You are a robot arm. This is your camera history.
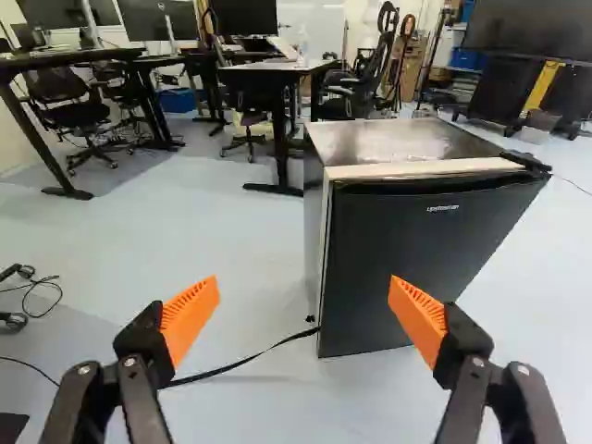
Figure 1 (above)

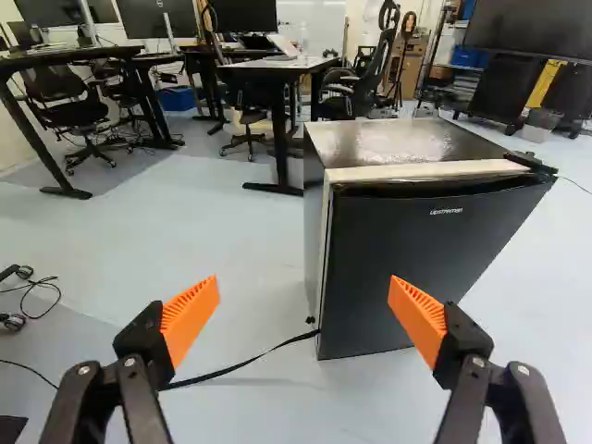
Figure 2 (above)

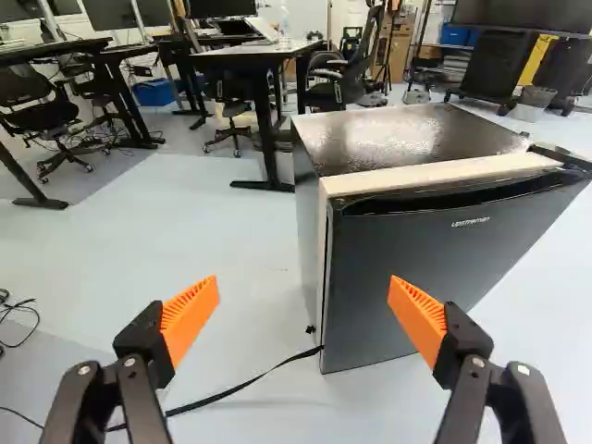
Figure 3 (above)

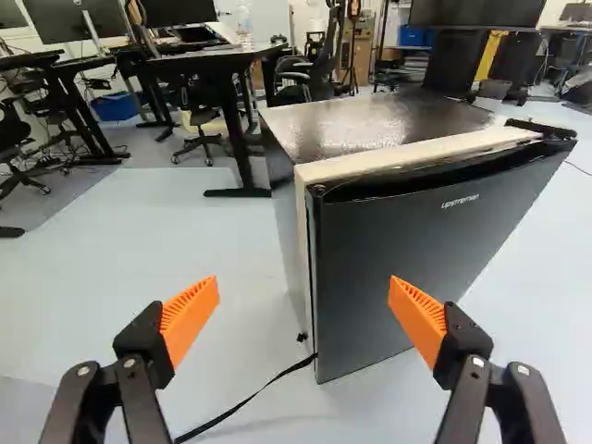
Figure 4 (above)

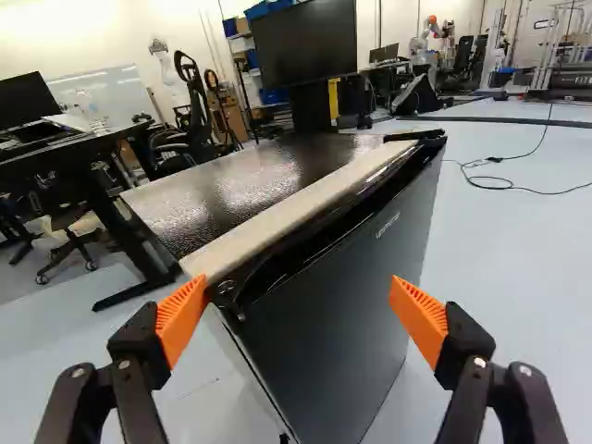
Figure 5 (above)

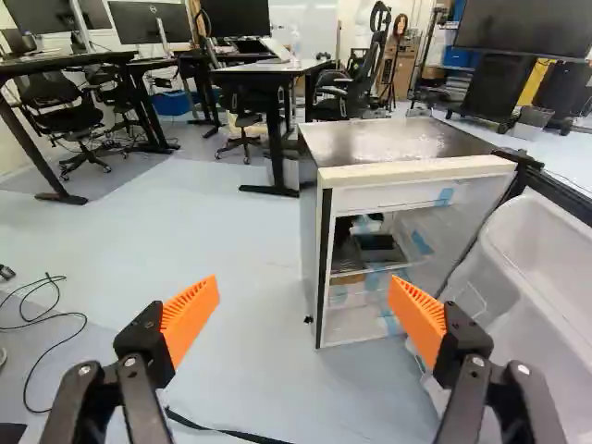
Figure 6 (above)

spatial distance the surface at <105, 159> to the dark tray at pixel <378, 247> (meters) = 3.27
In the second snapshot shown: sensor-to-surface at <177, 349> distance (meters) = 0.12
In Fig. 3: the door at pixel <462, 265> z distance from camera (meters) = 0.46
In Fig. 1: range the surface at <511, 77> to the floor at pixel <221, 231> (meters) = 4.33
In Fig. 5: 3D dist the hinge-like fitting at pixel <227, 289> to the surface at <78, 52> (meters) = 5.40
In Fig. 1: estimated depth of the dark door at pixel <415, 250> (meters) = 0.53
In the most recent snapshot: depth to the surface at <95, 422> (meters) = 0.09
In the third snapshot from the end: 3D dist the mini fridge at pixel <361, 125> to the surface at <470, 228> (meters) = 0.28
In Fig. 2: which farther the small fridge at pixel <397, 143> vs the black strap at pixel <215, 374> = black strap
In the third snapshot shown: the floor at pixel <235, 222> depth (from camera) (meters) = 1.46
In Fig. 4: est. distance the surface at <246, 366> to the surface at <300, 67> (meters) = 2.06
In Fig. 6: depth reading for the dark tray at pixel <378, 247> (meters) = 0.79
